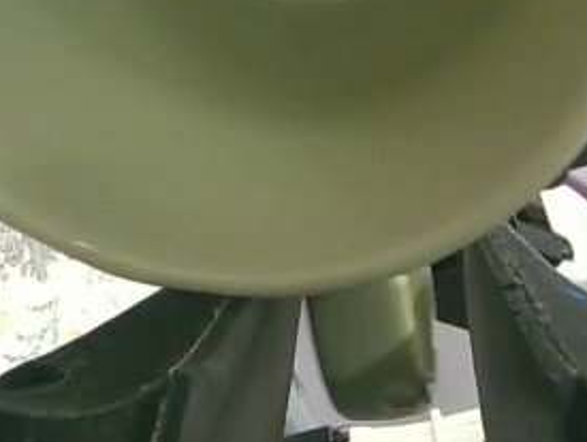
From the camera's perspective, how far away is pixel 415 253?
95 millimetres

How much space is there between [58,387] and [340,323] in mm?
59

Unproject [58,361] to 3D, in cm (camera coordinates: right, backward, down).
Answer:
(-2.2, -8.3, 1.3)

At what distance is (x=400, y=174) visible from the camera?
108 mm

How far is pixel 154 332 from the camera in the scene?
0.298 ft

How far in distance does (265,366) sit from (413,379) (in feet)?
0.081

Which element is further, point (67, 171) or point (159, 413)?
point (67, 171)

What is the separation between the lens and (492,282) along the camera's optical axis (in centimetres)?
11.0

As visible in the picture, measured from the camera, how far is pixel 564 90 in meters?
0.091

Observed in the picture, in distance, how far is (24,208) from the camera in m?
0.094

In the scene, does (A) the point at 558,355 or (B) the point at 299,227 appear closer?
(A) the point at 558,355

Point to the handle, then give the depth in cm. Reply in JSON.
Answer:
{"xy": [374, 340], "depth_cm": 12.5}

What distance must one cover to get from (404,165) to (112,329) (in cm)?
4.1

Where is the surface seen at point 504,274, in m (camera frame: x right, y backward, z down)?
(0.027, -0.106, 0.007)

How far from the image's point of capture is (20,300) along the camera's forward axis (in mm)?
582

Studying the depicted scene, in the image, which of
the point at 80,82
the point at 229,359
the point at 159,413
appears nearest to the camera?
the point at 159,413

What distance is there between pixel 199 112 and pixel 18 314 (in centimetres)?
49.0

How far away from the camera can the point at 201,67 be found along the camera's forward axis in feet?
0.416
